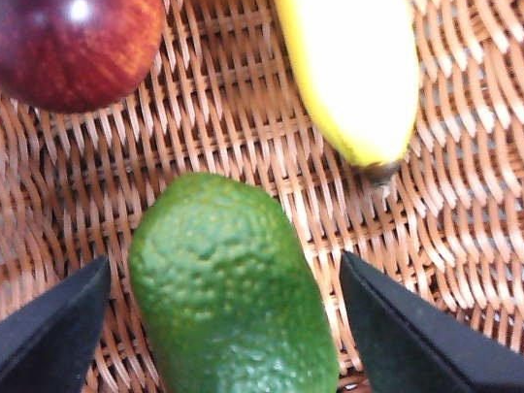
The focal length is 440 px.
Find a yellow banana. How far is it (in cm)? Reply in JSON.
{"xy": [344, 34], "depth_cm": 13.3}
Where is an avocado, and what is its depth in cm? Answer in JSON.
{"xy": [228, 297], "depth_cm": 11.0}
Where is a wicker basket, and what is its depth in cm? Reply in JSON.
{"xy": [228, 112], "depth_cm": 17.0}
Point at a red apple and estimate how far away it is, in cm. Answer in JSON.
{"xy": [35, 15], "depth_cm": 11.0}
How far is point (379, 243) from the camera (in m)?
0.169
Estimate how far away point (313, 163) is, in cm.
16.9
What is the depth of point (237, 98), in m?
0.171
